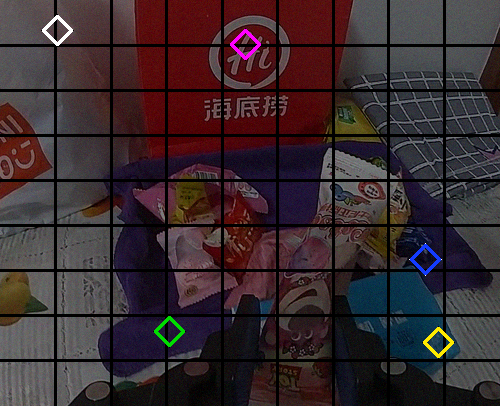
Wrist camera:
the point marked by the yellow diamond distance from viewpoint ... 191 mm
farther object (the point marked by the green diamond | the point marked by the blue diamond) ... the point marked by the blue diamond
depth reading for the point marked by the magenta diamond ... 301 mm
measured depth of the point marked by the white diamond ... 228 mm
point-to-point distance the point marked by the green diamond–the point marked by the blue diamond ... 255 mm
